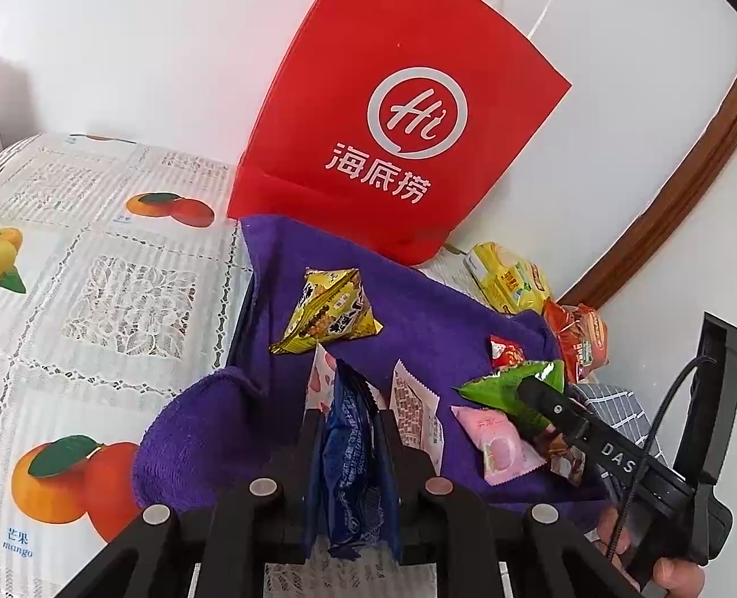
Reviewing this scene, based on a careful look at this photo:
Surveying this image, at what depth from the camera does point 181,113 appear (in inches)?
11.83

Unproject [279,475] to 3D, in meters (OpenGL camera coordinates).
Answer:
(-0.022, -0.044, -0.076)

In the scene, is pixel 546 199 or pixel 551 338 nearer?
pixel 551 338

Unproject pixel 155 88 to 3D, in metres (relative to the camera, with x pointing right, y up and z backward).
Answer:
(-0.219, 0.232, -0.269)

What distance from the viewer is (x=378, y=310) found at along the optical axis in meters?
0.289

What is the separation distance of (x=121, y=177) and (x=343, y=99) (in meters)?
0.215

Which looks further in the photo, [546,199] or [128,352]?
[546,199]

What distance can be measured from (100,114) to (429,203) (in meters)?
0.377

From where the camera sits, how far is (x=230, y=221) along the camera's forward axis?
0.947 feet

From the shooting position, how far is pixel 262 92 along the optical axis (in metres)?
0.311

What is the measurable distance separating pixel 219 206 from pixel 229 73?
14.9 cm

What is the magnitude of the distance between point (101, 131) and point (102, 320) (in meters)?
0.282

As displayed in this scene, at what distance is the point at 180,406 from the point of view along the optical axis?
12.1cm

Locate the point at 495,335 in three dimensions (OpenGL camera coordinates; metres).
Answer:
(0.132, -0.036, -0.343)

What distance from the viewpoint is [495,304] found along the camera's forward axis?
0.437 metres

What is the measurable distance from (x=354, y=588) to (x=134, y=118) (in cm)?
45.8

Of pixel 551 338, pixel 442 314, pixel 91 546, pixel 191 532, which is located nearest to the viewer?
pixel 191 532

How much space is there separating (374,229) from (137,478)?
28.5cm

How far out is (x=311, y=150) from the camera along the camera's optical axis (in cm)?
26.3

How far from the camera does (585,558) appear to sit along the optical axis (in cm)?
4.4

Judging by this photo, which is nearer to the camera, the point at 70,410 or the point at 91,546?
the point at 91,546

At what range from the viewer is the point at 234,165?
36.3cm

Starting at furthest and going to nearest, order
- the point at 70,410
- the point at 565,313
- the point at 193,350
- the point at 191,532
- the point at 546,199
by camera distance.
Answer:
1. the point at 546,199
2. the point at 565,313
3. the point at 193,350
4. the point at 70,410
5. the point at 191,532
